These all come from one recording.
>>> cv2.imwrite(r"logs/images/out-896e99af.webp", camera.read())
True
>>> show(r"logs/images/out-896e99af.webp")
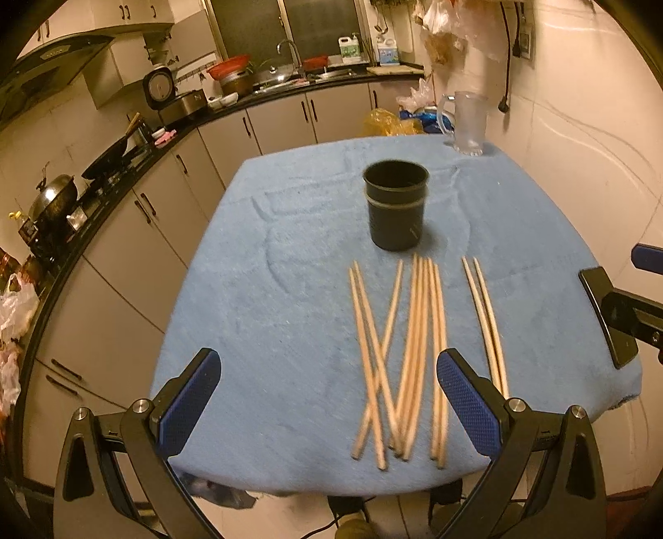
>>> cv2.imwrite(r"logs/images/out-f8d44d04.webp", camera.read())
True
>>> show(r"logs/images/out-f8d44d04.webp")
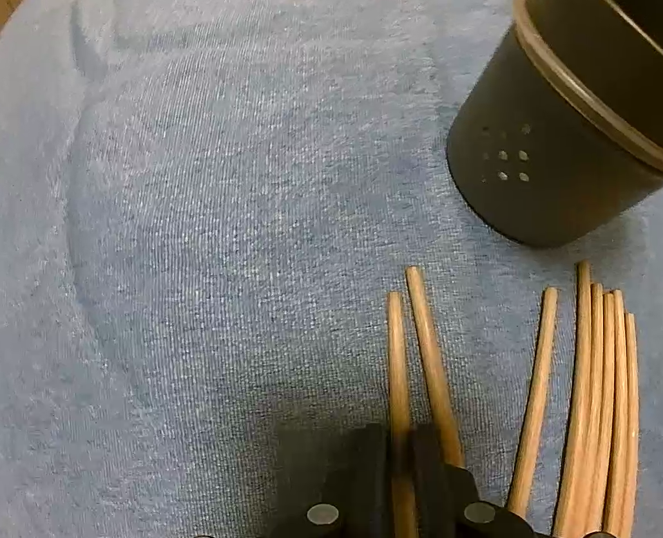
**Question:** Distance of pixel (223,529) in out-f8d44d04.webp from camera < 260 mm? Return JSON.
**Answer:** {"estimate": true}

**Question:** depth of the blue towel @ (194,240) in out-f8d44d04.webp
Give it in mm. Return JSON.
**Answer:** {"estimate_mm": 143}

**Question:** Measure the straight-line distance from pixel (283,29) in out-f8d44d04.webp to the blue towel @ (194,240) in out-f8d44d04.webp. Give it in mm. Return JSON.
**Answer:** {"estimate_mm": 122}

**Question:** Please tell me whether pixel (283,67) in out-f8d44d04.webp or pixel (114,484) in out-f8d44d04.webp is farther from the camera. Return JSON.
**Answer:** {"estimate": "pixel (283,67) in out-f8d44d04.webp"}

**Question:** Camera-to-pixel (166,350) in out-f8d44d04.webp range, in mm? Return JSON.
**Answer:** {"estimate_mm": 131}

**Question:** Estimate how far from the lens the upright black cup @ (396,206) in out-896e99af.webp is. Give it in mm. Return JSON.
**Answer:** {"estimate_mm": 277}

